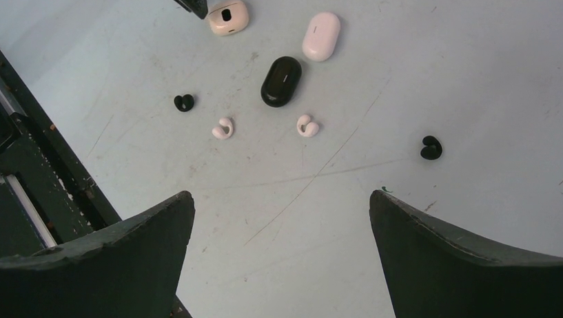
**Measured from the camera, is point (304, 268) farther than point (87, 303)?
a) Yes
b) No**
a) Yes

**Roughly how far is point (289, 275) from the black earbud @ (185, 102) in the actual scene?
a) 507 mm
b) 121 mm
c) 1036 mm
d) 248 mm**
d) 248 mm

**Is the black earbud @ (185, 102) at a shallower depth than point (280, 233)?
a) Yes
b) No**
b) No

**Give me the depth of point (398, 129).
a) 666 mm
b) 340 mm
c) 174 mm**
b) 340 mm

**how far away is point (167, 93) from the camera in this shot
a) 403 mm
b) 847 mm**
a) 403 mm

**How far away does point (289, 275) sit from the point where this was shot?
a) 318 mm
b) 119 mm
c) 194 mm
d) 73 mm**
a) 318 mm

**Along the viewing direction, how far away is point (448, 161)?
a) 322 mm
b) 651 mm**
a) 322 mm

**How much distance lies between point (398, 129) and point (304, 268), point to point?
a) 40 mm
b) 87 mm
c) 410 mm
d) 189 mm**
d) 189 mm

